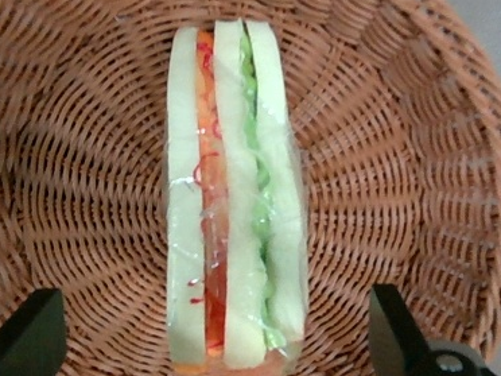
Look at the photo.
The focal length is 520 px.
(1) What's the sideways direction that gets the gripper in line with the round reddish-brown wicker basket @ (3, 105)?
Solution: left
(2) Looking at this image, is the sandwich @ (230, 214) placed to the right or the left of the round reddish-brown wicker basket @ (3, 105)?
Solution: right
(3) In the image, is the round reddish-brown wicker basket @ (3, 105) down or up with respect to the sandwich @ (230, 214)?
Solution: up
